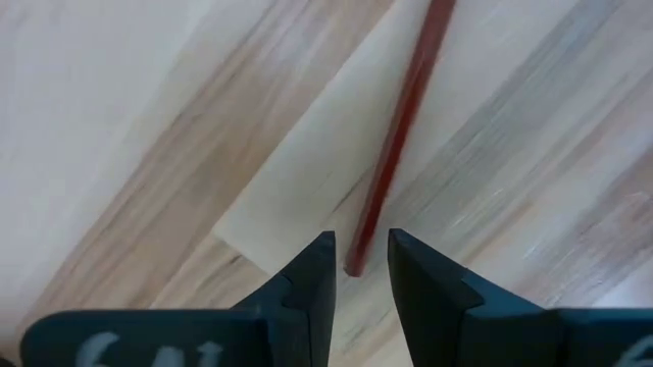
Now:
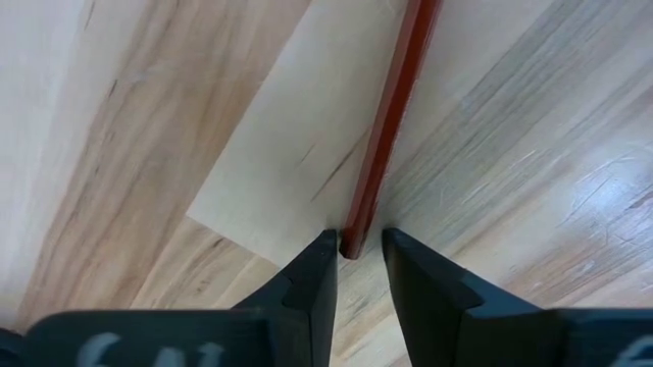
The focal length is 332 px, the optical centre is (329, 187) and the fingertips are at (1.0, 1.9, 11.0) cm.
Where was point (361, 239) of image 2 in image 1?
[365, 257]
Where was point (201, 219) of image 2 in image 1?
[223, 237]
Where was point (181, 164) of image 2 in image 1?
[215, 187]
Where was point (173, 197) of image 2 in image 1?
[202, 215]
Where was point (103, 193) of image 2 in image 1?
[142, 208]
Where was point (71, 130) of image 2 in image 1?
[133, 151]
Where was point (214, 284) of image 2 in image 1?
[224, 302]
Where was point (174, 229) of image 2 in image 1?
[197, 245]
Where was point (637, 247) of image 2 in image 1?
[594, 276]
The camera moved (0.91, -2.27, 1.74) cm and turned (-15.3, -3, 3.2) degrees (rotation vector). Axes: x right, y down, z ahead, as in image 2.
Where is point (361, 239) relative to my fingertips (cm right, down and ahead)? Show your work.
Same point in image 1: (365, 257)
Lens distortion: small
Corrected for the turn = (365, 257) rotated by (15.3, 3, -3.2) degrees = (383, 165)
Parallax in y = 165 - 239 = -74 px
Pixels from centre = 165 - 187 = -22 px
Depth = (focal length * move down - pixels from centre * move ahead) / parallax = (332 * (-2.27) - (-22) * 1.74) / (-74) = (-753.64 - (-38.28)) / (-74) = -715.36 / (-74) = 9.7 cm
Right of the camera = (x - centre x) * depth / focal length = (361 - 329) * 9.7 / 332 = 0.9 cm
Down from the camera = (y - centre y) * depth / focal length = (239 - 187) * 9.7 / 332 = 1.5 cm
From the fingertips = (right, down, depth) - fingertips = (0.9, 1.5, 9.7) - (1.0, 1.9, 11.0) = (-0.1, -0.4, -1.3) cm
Between the fingers? yes
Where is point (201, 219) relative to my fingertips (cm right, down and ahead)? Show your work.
Same point in image 1: (223, 237)
Lens distortion: small
Corrected for the turn = (223, 237) rotated by (15.3, 3, -3.2) degrees = (243, 153)
Parallax in y = 153 - 219 = -66 px
Pixels from centre = 153 - 187 = -34 px
Depth = (focal length * move down - pixels from centre * move ahead) / parallax = (332 * (-2.27) - (-34) * 1.74) / (-66) = (-753.64 - (-59.16)) / (-66) = -694.48 / (-66) = 10.5 cm
Right of the camera = (x - centre x) * depth / focal length = (201 - 329) * 10.5 / 332 = -4.0 cm
Down from the camera = (y - centre y) * depth / focal length = (219 - 187) * 10.5 / 332 = 1.0 cm
From the fingertips = (right, down, depth) - fingertips = (-4.0, 1.0, 10.5) - (1.0, 1.9, 11.0) = (-5.0, -0.9, -0.5) cm
Between the fingers? no
